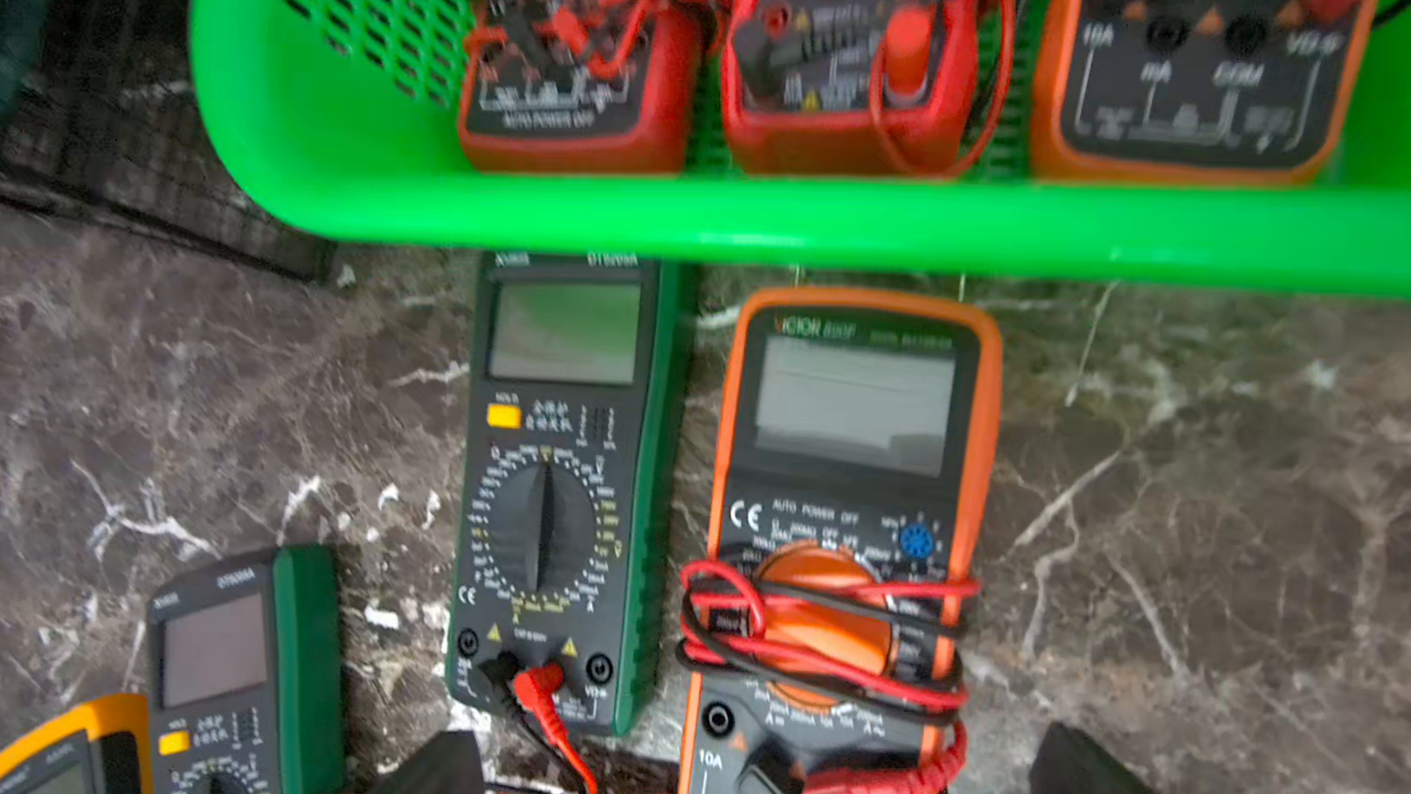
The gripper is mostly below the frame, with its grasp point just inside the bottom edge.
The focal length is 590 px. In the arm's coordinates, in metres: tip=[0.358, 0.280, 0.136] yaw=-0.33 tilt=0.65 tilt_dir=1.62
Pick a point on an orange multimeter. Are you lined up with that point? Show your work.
Orange multimeter: at (822, 750)
Where the gripper would land if it went straight down: (824, 667)
Offset right in the image ≈ -0.003 m
Offset up in the image ≈ -0.025 m
Image right, in the arm's axes = (cos(yaw), sin(yaw)) = (cos(-0.33), sin(-0.33)) = (0.946, -0.324)
Image up, in the arm's axes = (-sin(yaw), cos(yaw)) = (0.324, 0.946)
Move = offset right * image right + offset up * image up = -0.003 * (0.946, -0.324) + (-0.025) * (0.324, 0.946) = (-0.011, -0.023) m
Goal = tip + move = (0.358, 0.280) + (-0.011, -0.023) = (0.347, 0.257) m
Distance to move = sqrt((-0.011)^2 + (-0.023)^2) = 0.025 m
Lined up (within 0.02 m)? 0.025 >= 0.02, so no
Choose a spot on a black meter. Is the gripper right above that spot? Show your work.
Black meter: at (583, 324)
Where the gripper would land if it went straight down: (824, 667)
Offset right in the image ≈ -0.092 m
Offset up in the image ≈ 0.102 m
Image right, in the arm's axes = (cos(yaw), sin(yaw)) = (cos(-0.33), sin(-0.33)) = (0.946, -0.324)
Image up, in the arm's axes = (-sin(yaw), cos(yaw)) = (0.324, 0.946)
Move = offset right * image right + offset up * image up = -0.092 * (0.946, -0.324) + 0.102 * (0.324, 0.946) = (-0.054, 0.126) m
Goal = tip + move = (0.358, 0.280) + (-0.054, 0.126) = (0.304, 0.406) m
Distance to move = sqrt((-0.054)^2 + 0.126^2) = 0.137 m
Lined up (within 0.02 m)? 0.137 >= 0.02, so no
